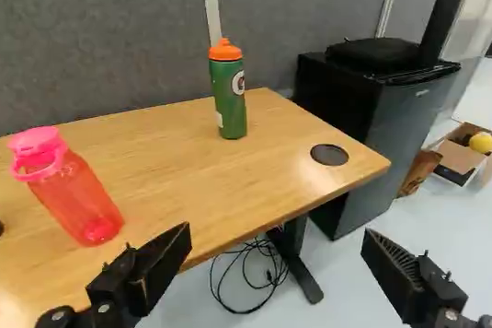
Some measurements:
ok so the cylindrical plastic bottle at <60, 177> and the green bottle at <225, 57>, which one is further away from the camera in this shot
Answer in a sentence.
The green bottle lies farther out.
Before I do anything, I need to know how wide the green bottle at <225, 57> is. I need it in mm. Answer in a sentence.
I'd estimate 71 millimeters.
